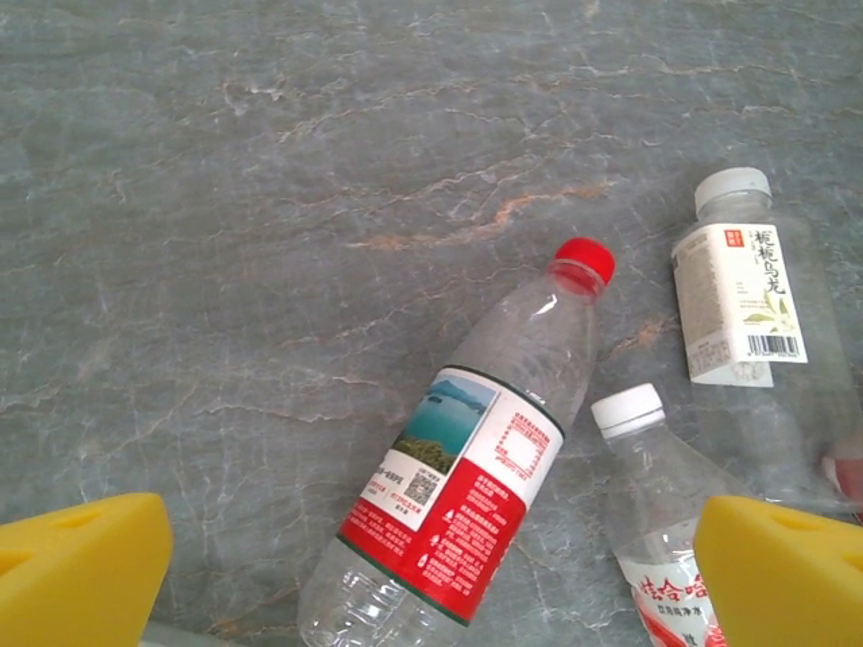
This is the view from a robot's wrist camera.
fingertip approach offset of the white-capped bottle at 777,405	7.6 inches.
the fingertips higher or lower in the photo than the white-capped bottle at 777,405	Lower.
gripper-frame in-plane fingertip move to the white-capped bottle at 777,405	8.1 inches right, 4.2 inches down.
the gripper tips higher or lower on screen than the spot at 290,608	Higher.
